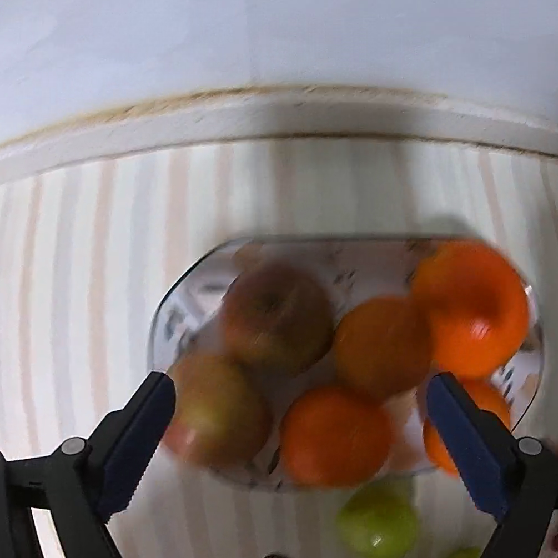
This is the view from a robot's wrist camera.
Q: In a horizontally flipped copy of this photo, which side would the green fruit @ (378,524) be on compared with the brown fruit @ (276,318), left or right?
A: Left.
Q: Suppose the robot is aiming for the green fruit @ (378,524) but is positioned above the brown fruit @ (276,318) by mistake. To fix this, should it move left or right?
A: Right.
